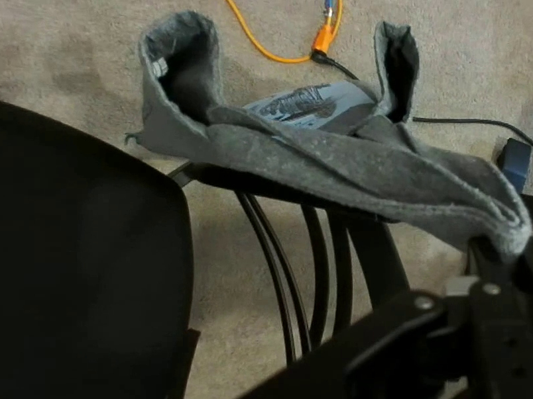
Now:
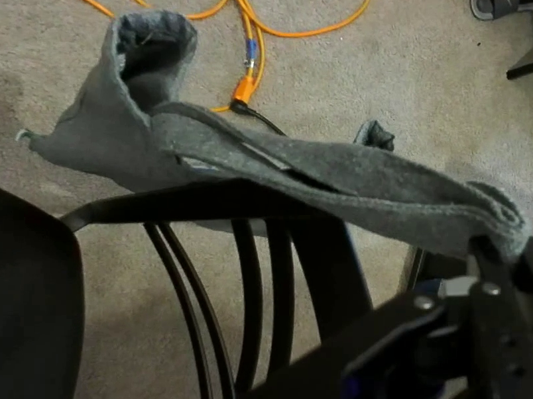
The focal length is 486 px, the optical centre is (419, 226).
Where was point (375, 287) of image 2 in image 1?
hidden
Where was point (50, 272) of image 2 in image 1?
[165, 223]
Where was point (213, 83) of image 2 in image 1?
[295, 34]
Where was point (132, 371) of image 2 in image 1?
[234, 297]
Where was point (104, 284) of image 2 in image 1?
[208, 222]
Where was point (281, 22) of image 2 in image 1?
out of view
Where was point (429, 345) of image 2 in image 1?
on the gripper
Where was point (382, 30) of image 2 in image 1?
out of view
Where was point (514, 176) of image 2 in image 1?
out of view
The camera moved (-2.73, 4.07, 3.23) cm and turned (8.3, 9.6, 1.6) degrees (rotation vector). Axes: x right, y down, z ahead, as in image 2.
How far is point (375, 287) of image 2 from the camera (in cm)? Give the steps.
Match in image 1: hidden, so can't triangulate
Estimated depth ~ 124.9 cm
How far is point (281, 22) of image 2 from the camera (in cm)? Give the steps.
Match in image 1: out of view, so can't triangulate
Estimated depth ~ 108.0 cm
